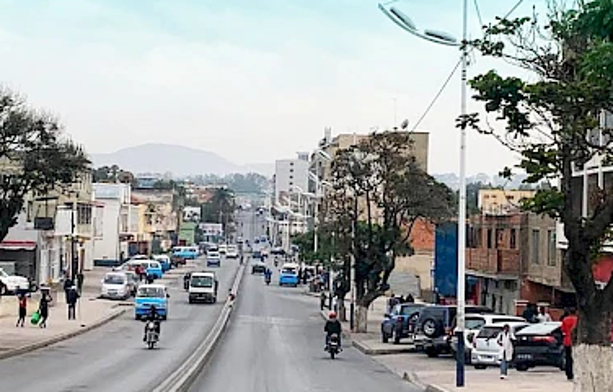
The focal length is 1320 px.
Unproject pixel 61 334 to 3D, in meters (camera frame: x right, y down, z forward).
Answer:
(-10.33, 5.80, 55.42)

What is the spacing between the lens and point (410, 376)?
4078 cm

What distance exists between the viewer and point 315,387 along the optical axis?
113 feet

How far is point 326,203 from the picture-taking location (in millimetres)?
77926

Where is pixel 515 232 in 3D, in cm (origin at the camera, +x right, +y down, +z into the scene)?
(1091, 190, 6966)

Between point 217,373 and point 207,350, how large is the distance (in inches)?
331

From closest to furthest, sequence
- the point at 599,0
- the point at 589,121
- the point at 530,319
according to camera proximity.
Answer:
the point at 599,0, the point at 589,121, the point at 530,319

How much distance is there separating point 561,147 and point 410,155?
48579 mm

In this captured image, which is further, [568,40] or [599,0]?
[568,40]

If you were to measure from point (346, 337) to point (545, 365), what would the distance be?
73.8ft

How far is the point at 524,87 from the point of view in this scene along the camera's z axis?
65.7 feet

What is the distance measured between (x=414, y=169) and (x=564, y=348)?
27.0 metres

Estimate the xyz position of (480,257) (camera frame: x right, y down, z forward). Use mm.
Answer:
(9941, 3498, 76535)

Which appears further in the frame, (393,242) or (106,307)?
(106,307)

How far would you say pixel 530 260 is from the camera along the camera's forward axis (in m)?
67.5

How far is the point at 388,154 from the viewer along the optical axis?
219 feet

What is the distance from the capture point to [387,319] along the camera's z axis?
60425 millimetres

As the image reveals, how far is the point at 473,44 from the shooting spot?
21.6 m

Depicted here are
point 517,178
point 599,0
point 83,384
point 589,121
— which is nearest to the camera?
point 599,0

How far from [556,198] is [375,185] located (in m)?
48.2

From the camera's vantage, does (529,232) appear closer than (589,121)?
No

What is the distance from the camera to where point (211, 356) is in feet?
152

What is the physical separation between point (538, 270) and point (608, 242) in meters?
41.6
